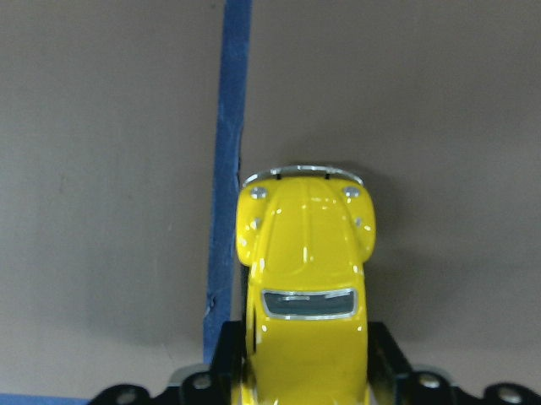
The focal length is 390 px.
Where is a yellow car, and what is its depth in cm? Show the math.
Position in the image: (307, 223)
Opposite edges: (247, 285), (363, 285)
Size in pixels = 363 - 247 = 116 px
True size: about 3.8 cm
Depth = focal length * true size / size in pixels = 390 * 3.8 / 116 = 12.8 cm
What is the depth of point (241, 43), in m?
0.15
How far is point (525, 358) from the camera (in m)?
0.17
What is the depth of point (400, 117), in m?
0.15
